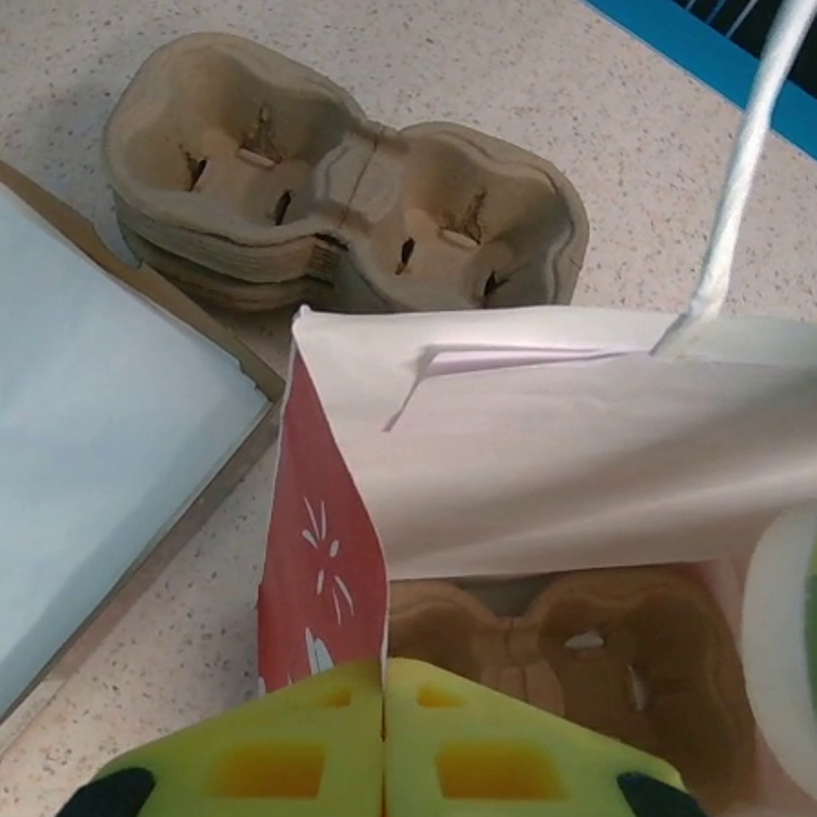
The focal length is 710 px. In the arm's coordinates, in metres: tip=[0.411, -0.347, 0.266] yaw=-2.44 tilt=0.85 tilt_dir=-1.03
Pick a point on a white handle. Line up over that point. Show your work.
White handle: at (768, 82)
Going straight down, the gripper lands at: (291, 703)
Offset right in the image ≈ 0.039 m
Offset up in the image ≈ 0.068 m
Image right, in the arm's axes = (cos(yaw), sin(yaw)) = (cos(-2.44), sin(-2.44)) = (-0.764, -0.645)
Image up, in the arm's axes = (-sin(yaw), cos(yaw)) = (0.645, -0.764)
Move = offset right × image right + offset up × image up = 0.039 × (-0.764, -0.645) + 0.068 × (0.645, -0.764) = (0.014, -0.077) m
New position = tip + move = (0.411, -0.347) + (0.014, -0.077) = (0.425, -0.424) m
Distance to move = √(0.014² + (-0.077)²) = 0.078 m
Lined up already (within 0.02 m)? 0.078 ≥ 0.02, so no
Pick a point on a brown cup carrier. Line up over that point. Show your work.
Brown cup carrier: at (262, 191)
Going straight down, the gripper lands at: (291, 703)
Offset right in the image ≈ -0.029 m
Offset up in the image ≈ 0.234 m
Image right, in the arm's axes = (cos(yaw), sin(yaw)) = (cos(-2.44), sin(-2.44)) = (-0.764, -0.645)
Image up, in the arm's axes = (-sin(yaw), cos(yaw)) = (0.645, -0.764)
Move = offset right × image right + offset up × image up = -0.029 × (-0.764, -0.645) + 0.234 × (0.645, -0.764) = (0.173, -0.160) m
New position = tip + move = (0.411, -0.347) + (0.173, -0.160) = (0.584, -0.507) m
Distance to move = √(0.173² + (-0.160)²) = 0.236 m
Lined up already (within 0.02 m)? 0.236 ≥ 0.02, so no
